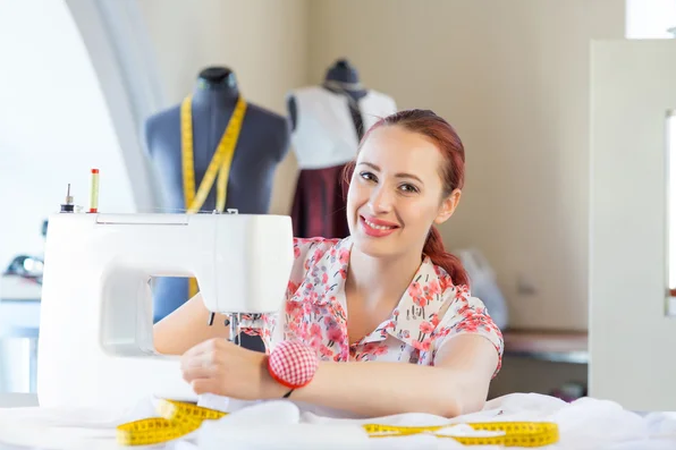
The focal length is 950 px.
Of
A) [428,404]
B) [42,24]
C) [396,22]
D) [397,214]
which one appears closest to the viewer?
[428,404]

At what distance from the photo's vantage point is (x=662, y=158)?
291 cm

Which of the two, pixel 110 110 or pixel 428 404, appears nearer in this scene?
pixel 428 404

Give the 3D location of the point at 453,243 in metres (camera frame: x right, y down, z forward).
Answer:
(0.61, 0.10, 5.01)

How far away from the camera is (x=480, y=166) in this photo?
194 inches

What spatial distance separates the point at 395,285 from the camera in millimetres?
1764

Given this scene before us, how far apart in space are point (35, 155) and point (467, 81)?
229 cm

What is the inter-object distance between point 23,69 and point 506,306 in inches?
102

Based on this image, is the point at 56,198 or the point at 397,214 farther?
the point at 56,198

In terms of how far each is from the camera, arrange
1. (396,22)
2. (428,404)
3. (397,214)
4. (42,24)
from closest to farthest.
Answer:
1. (428,404)
2. (397,214)
3. (42,24)
4. (396,22)

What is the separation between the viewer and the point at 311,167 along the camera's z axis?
391 centimetres

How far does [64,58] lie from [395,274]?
7.27 ft

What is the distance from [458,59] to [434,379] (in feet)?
12.3

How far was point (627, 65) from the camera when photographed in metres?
2.92

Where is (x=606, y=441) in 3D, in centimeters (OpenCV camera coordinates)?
(34, 28, 122)

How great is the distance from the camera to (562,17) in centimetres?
477

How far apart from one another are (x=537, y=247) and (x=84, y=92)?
7.85 ft

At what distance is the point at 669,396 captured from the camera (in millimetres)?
2891

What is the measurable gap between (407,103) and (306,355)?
3.92m

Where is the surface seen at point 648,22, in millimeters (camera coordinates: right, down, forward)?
(1527, -999, 4679)

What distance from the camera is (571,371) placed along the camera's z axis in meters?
4.73

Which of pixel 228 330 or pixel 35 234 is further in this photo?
pixel 35 234

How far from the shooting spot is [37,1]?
10.9ft
